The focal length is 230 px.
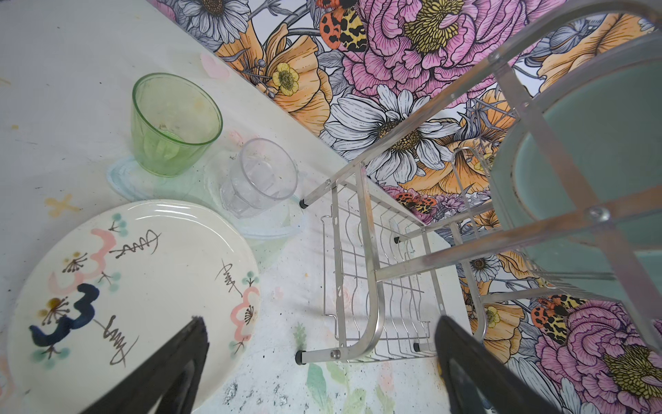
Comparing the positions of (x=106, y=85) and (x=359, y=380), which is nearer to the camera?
(x=106, y=85)

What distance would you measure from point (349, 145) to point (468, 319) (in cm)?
64.1

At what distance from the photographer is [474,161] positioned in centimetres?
61.0

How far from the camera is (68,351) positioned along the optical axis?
0.18 metres

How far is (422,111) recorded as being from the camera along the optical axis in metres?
0.28

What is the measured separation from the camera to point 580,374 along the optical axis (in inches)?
22.78

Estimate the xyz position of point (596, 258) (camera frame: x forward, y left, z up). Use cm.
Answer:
(17.7, -20.8, -4.3)

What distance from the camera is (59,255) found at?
0.19 meters

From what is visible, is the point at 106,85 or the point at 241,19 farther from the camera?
the point at 241,19

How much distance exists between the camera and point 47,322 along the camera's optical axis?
0.18 m

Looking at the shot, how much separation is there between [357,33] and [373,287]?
0.40m

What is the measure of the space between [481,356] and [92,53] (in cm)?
45.8

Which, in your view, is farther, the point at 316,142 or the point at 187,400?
the point at 316,142

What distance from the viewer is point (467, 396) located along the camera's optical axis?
8.0cm

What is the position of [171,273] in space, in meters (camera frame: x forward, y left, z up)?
(0.253, 0.165, -0.075)

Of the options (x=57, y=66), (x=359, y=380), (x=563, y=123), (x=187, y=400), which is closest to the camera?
(x=187, y=400)

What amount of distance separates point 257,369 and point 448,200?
69.0cm

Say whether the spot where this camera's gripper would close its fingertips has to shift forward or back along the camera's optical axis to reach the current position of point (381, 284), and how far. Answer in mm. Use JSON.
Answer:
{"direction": "forward", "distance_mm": 160}

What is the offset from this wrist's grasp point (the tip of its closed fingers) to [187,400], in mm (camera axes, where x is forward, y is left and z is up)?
(-14, 46, -14)

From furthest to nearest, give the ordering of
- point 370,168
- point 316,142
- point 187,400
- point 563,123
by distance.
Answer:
point 370,168 → point 316,142 → point 563,123 → point 187,400

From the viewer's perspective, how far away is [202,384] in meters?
0.23

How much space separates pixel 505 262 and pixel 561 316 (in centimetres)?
18.4

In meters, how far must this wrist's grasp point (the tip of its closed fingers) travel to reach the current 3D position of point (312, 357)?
0.24

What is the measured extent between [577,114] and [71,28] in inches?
21.91

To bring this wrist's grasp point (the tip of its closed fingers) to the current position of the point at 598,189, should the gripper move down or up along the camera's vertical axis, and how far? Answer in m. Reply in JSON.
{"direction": "up", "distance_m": 0.058}

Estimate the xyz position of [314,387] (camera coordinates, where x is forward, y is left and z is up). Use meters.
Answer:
(0.319, 0.012, -0.241)

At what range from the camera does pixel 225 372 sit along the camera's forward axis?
0.24 m
